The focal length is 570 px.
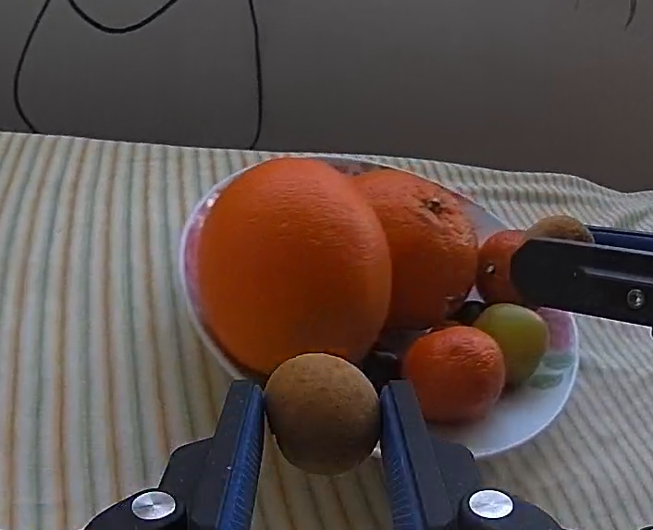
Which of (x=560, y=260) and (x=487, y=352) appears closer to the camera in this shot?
(x=560, y=260)

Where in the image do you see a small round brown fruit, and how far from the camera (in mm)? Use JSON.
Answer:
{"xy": [322, 412], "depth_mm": 112}

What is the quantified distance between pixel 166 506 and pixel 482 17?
1.844ft

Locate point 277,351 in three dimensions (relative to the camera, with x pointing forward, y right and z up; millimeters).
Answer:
(168, -15, -26)

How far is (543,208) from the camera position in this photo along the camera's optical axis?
0.388 m

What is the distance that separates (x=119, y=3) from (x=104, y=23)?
24 millimetres

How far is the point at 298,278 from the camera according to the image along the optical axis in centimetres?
16.3

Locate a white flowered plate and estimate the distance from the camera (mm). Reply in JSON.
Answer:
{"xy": [528, 424], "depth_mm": 198}

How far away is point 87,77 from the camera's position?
469 mm

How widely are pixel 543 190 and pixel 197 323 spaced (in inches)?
11.89

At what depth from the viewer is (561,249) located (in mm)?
142

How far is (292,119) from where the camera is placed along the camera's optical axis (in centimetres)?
56.6

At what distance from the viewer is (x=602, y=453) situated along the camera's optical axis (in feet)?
0.755

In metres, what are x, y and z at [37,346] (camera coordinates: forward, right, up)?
(0.201, -0.113, -0.032)

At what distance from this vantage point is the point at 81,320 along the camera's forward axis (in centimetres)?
21.7

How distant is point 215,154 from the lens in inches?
13.16

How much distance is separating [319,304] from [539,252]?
0.064m

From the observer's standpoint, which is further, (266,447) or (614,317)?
(266,447)

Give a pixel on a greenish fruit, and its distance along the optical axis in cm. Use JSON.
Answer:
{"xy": [511, 331], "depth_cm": 21.4}

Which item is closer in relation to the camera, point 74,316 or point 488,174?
point 74,316
